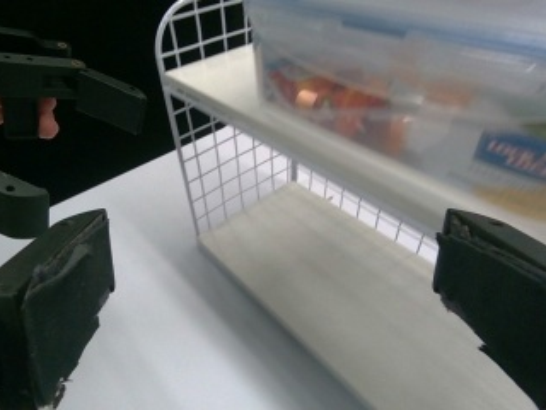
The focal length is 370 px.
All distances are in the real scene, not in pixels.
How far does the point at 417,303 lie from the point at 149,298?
25.8cm

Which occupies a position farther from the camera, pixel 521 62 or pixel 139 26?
pixel 139 26

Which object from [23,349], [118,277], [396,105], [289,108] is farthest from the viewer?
[118,277]

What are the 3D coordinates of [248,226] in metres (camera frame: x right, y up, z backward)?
(-0.029, -0.025, -0.428)

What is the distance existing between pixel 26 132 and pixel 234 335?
23.7 centimetres

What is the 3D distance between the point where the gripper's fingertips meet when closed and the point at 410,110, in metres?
0.087

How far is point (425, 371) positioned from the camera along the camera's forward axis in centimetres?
29.8

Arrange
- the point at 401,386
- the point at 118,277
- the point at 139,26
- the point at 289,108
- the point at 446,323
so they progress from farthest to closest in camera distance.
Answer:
the point at 139,26 > the point at 118,277 > the point at 446,323 > the point at 401,386 > the point at 289,108

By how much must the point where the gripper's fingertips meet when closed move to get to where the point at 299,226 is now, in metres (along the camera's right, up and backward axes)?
(0.030, -0.018, -0.313)

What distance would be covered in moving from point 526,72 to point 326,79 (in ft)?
0.279

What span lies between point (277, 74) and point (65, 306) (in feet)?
0.579

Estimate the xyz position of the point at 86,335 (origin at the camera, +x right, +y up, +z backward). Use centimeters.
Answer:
(-4.0, -2.8, -7.7)

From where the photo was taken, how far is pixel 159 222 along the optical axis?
1.501 ft

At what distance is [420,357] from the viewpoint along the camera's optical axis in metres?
0.307

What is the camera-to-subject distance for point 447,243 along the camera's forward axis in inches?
3.62

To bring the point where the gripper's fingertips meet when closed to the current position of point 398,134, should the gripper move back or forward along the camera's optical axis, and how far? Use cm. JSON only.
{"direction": "forward", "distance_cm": 5.7}

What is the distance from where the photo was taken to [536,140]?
0.131m

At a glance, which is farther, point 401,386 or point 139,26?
point 139,26

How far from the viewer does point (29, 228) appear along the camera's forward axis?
5.00 inches

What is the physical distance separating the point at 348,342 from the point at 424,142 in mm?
211

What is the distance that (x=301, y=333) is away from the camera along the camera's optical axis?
12.77 inches

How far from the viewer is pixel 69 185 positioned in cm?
120.4

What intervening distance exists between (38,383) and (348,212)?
413 millimetres

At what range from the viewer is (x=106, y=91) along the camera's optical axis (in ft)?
0.654

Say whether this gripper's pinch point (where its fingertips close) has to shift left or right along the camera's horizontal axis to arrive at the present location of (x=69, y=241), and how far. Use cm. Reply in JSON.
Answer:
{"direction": "left", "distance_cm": 4.1}

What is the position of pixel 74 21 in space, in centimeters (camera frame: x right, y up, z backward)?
(-49.1, 45.4, -87.2)
